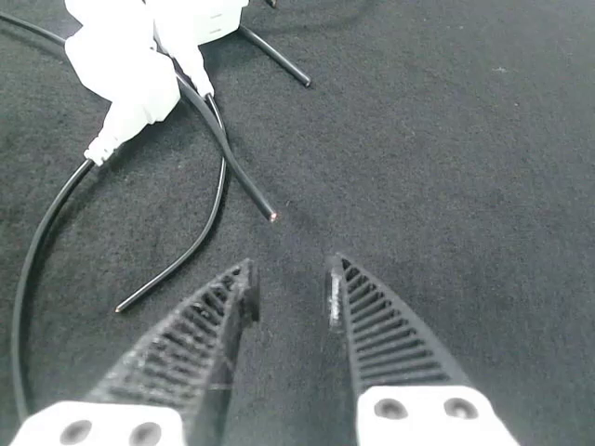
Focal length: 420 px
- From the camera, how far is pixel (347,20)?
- 10.5 inches
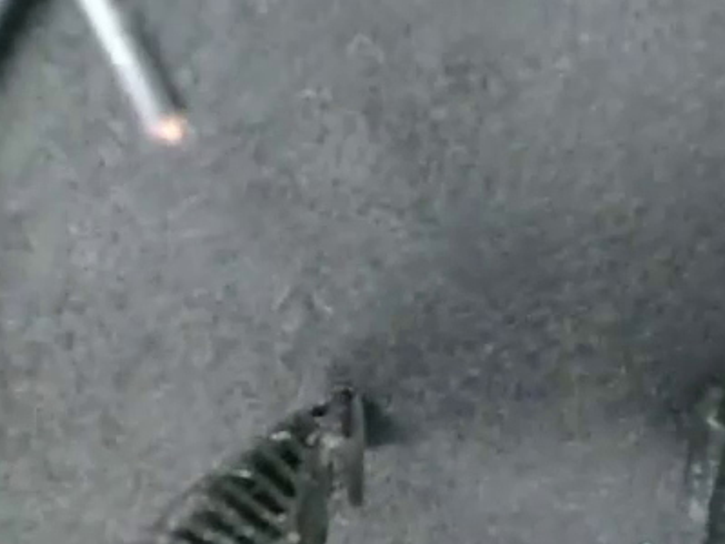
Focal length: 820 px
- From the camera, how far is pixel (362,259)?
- 4.1 inches
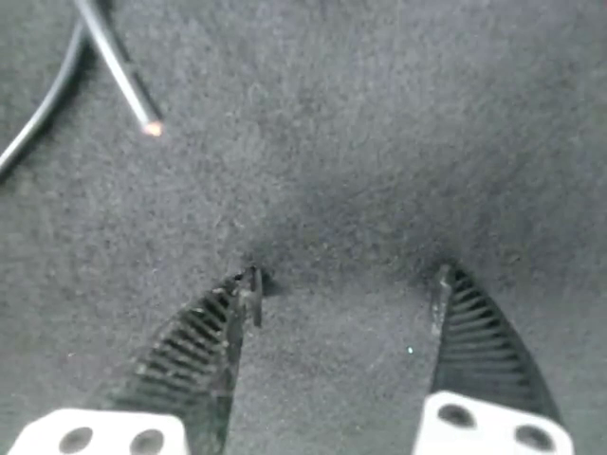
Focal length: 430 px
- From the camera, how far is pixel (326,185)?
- 4.1 inches
